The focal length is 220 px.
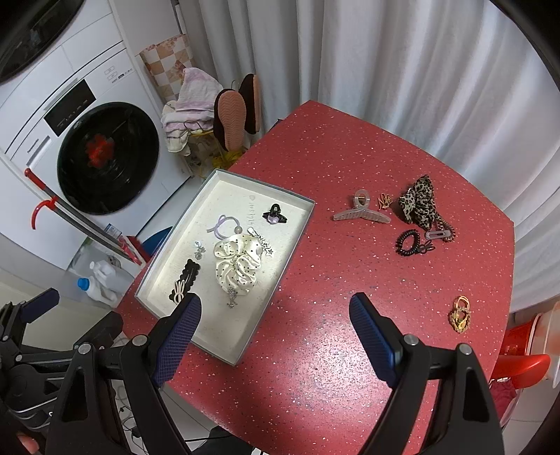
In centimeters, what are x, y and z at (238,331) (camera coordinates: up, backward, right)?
(-14.2, -30.9, -5.5)

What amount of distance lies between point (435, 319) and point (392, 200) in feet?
0.807

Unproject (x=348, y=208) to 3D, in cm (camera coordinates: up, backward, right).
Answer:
(5.7, -38.7, 14.0)

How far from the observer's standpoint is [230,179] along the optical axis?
413 mm

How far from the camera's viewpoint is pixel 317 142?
0.467 metres

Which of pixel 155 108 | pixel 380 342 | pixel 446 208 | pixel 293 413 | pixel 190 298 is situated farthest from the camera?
pixel 155 108

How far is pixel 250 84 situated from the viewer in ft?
1.929

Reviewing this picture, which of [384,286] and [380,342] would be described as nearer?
[380,342]

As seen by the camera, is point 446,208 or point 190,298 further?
point 446,208

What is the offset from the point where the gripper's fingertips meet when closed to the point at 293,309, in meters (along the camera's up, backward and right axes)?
(-0.073, -0.191, 0.028)

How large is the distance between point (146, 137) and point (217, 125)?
394mm

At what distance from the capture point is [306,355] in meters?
0.289

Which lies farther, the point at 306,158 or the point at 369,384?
the point at 306,158

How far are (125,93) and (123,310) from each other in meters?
0.775

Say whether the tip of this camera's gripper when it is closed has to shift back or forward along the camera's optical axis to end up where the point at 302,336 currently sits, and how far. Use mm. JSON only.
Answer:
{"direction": "forward", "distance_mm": 173}

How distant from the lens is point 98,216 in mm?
730

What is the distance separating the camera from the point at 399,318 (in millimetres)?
296

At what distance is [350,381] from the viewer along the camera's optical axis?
264mm

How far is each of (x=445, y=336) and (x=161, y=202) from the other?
1.273 m

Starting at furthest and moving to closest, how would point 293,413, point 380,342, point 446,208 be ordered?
point 446,208, point 293,413, point 380,342

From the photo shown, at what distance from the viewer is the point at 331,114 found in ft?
1.694

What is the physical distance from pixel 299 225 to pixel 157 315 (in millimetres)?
285

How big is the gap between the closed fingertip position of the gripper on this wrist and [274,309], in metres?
0.207

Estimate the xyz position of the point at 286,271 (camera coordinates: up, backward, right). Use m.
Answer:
(-0.052, -0.345, 0.019)

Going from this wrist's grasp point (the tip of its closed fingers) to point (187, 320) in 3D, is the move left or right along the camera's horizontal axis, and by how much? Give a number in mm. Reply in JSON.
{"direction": "left", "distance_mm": 45}

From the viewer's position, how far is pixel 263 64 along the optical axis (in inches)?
22.84

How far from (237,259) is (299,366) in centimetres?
18.7
